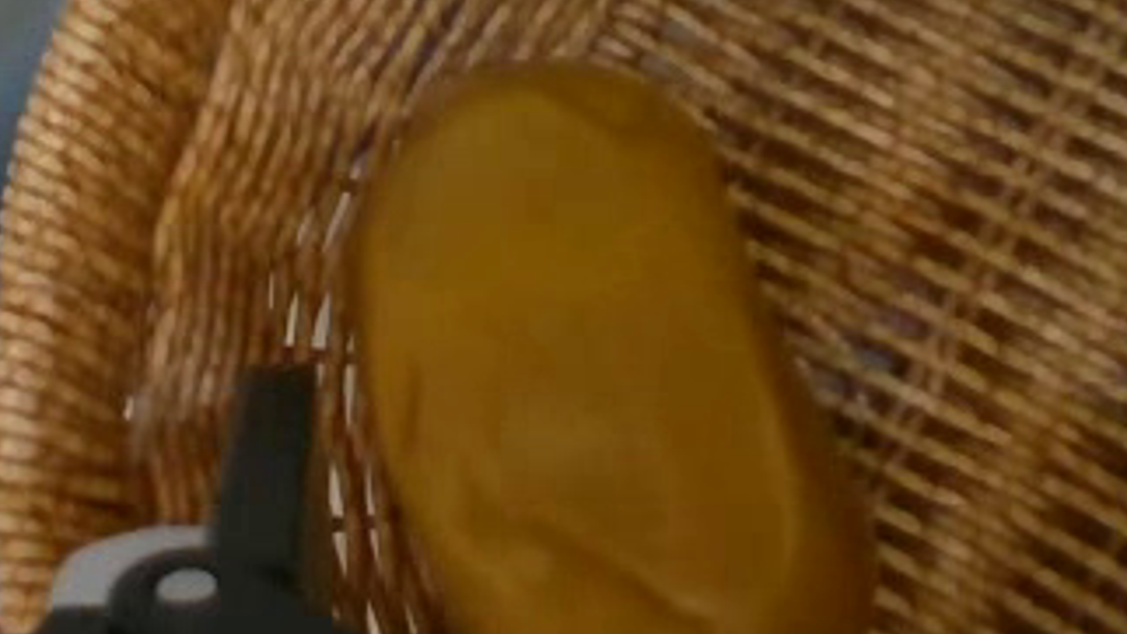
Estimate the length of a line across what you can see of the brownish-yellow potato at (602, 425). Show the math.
True span ≈ 4.8 cm
Edge pixels: (389, 506), (788, 355)
Span in pixels = √((788 − 389)² + (506 − 355)²) = 427 px
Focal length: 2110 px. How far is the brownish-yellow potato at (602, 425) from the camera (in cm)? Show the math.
Depth = focal length × true span ÷ span in pixels = 2110 × 4.8 ÷ 427 = 23.7 cm
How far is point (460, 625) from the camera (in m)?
0.235
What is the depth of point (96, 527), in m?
0.242
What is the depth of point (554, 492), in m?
0.230
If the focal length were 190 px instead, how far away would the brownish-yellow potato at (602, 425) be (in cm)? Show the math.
Depth = focal length × true span ÷ span in pixels = 190 × 4.8 ÷ 427 = 2.1 cm
